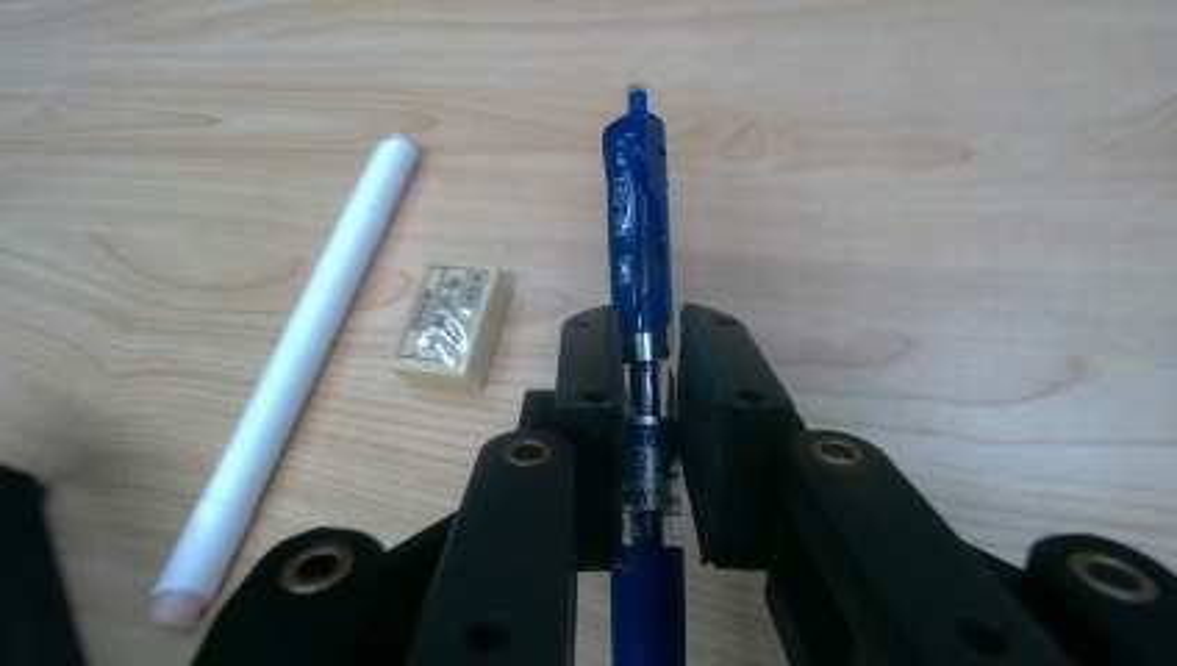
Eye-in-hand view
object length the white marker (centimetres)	14
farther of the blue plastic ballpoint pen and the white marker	white marker
